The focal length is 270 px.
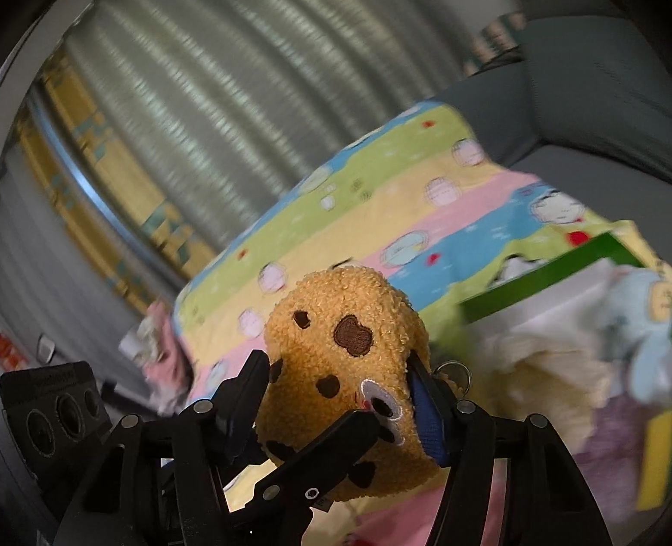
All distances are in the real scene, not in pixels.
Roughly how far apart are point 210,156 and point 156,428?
103.5cm

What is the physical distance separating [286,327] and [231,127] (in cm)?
98.8

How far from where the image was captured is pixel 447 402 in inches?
3.12

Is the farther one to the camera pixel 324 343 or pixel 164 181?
pixel 164 181

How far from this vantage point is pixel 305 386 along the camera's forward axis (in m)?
0.111

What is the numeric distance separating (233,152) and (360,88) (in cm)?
54.1

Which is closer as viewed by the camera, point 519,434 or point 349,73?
point 519,434

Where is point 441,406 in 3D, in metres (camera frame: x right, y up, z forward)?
(0.035, -0.044, 0.075)

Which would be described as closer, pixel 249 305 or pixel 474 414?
pixel 474 414

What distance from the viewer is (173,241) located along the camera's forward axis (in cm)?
99.7

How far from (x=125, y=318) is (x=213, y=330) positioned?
2.832ft

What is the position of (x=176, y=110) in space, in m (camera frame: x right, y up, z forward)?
(-0.615, 0.646, 0.759)

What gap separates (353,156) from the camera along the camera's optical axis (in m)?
0.603

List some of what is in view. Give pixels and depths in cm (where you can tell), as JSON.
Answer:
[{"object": "pale blue soft toy", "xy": [645, 327]}, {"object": "green box", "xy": [549, 281], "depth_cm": 20.2}, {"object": "plush", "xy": [348, 349], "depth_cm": 10.9}]

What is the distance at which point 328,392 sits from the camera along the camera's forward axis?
0.355 ft

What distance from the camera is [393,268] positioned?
48.3 centimetres

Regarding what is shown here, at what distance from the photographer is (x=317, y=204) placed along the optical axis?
24.23 inches

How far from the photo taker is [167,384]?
665 mm
